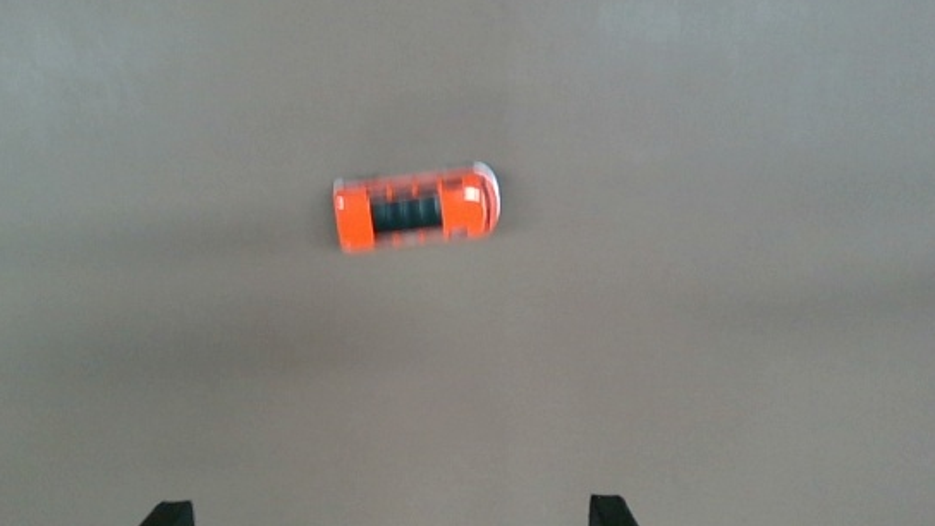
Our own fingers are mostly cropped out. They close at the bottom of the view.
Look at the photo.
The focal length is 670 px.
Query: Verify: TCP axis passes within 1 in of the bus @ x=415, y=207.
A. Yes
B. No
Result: B
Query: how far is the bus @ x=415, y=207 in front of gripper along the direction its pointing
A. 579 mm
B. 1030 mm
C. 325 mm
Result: C
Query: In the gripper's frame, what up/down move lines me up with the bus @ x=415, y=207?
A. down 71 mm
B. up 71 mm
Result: B
